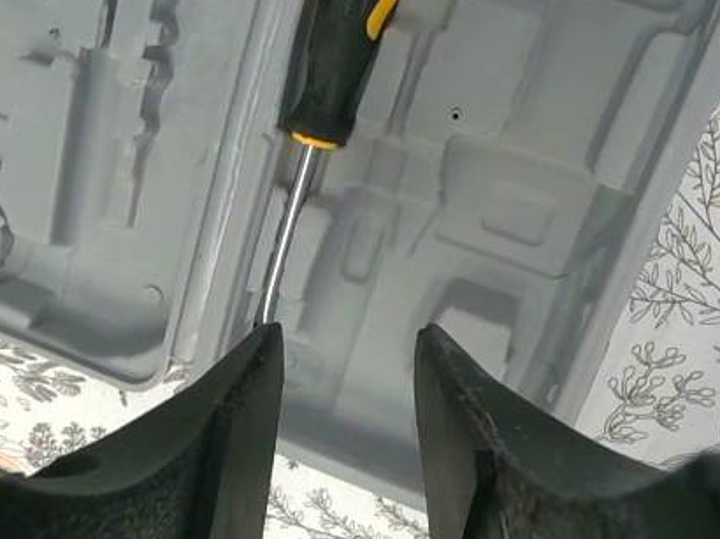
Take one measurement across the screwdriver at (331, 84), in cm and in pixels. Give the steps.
True span ≈ 2.3 cm
Edges: (288, 72), (362, 94)
Span in the image = sqrt((362 - 288)^2 + (94 - 72)^2) = 77 px
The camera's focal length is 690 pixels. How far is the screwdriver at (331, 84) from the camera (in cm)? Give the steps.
Depth = focal length * true span / span in the image = 690 * 2.3 / 77 = 20.6 cm
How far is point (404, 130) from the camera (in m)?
0.211
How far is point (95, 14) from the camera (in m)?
0.219
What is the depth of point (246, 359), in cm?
11.6
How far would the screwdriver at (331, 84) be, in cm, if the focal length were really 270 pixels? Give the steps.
Depth = focal length * true span / span in the image = 270 * 2.3 / 77 = 8.1 cm
